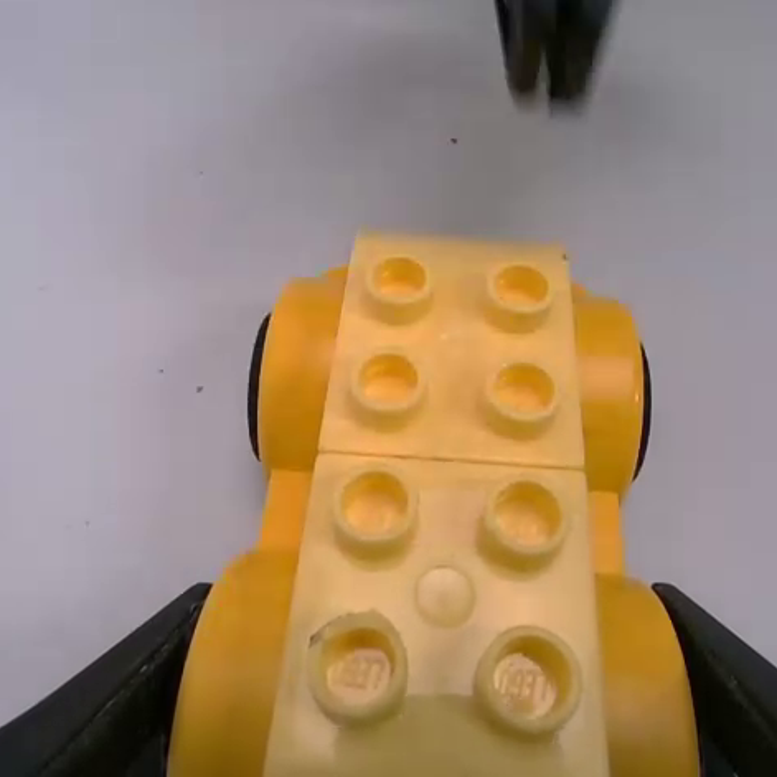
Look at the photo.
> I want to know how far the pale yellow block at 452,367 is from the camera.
About 0.082 m.
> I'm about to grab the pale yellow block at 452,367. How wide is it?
About 0.031 m.
